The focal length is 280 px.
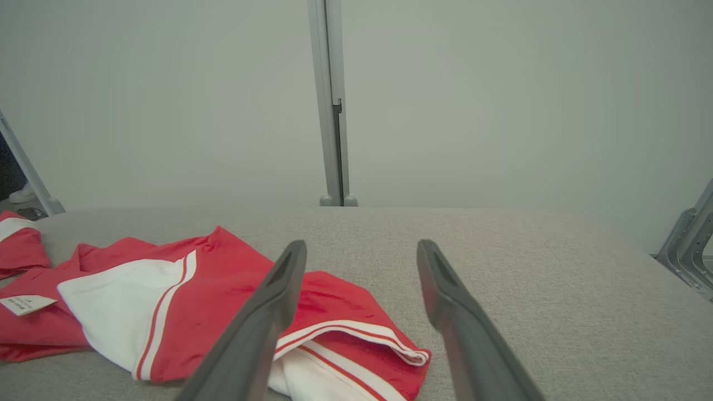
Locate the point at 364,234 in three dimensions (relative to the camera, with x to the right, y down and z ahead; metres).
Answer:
(0.011, 0.017, 0.383)

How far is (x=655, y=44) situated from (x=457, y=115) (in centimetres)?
43.8

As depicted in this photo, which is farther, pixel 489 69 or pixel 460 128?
pixel 460 128

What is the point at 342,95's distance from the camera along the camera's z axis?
671mm

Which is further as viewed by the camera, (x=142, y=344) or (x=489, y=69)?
(x=489, y=69)

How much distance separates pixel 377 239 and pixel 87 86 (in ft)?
3.010

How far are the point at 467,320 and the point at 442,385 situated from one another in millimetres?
165

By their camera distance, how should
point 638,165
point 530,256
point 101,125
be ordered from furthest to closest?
point 101,125 > point 638,165 > point 530,256

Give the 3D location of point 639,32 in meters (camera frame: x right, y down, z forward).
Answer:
(0.603, -0.406, 0.541)

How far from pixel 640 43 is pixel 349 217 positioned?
74.1cm

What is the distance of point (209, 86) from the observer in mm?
687

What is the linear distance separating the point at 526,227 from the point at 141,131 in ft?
3.186

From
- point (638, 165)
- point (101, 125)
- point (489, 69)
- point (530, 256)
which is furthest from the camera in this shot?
point (101, 125)

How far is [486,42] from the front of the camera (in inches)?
23.12

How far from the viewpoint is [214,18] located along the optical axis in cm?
61.2

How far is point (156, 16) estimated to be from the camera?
2.028 feet

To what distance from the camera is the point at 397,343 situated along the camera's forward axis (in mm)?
195

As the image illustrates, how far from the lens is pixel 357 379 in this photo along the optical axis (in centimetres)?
19.2

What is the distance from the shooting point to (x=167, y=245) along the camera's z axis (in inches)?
14.13

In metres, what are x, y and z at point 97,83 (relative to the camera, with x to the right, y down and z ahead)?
(-0.695, -0.372, 0.703)

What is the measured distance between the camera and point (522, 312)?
26.1 centimetres

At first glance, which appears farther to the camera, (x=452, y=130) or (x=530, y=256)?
(x=452, y=130)

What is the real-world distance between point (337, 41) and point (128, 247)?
578 mm
